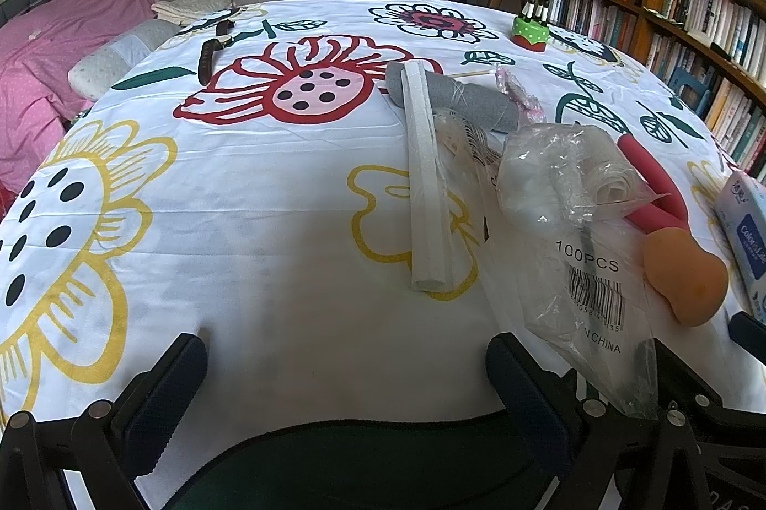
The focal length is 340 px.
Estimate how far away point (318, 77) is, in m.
0.232
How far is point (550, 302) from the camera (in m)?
0.119
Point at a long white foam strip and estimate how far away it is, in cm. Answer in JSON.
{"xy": [429, 204], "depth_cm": 14.8}
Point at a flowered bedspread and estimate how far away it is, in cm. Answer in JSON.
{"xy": [242, 206], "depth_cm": 15.3}
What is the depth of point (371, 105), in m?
0.205
